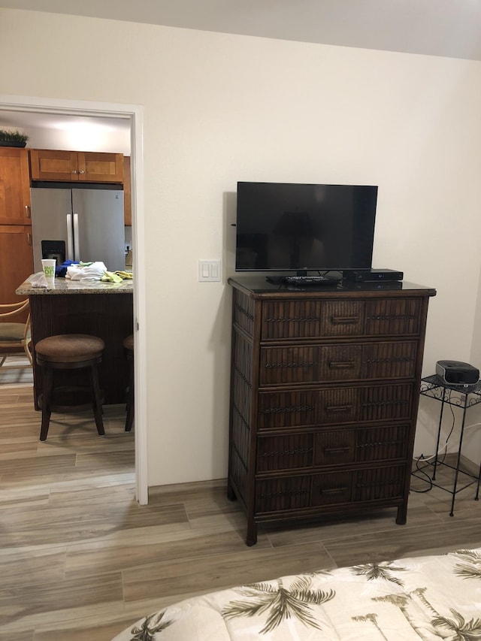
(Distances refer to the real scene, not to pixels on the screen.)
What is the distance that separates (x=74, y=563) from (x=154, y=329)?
3.72 ft

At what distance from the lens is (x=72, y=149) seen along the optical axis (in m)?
6.00

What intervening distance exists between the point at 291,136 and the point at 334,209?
0.44 m

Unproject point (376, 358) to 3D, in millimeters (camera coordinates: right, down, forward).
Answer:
(642, 181, 2514)

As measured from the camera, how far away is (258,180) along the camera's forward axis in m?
2.72

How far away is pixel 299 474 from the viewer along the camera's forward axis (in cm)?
252

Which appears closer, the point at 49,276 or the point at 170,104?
the point at 170,104

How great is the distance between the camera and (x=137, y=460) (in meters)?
2.83

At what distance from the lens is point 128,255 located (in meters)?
6.35

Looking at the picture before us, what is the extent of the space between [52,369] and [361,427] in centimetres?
218

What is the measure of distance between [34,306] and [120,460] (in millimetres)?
1369

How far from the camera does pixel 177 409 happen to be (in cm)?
288

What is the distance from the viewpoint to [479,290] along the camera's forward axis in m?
3.16

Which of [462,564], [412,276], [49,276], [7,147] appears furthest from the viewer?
[7,147]

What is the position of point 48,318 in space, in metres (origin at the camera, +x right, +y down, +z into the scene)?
(-1.43, -0.01, 3.96)

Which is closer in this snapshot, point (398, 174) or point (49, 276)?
point (398, 174)

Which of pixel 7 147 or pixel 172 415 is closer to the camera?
pixel 172 415

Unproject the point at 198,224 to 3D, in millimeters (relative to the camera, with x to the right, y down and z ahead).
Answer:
(-211, -485, 2693)

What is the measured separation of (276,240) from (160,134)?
0.75m

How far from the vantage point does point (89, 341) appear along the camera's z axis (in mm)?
3617

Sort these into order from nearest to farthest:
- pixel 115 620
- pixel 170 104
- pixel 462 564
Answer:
pixel 462 564
pixel 115 620
pixel 170 104

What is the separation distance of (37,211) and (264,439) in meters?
4.14

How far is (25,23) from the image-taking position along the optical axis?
2.33 m
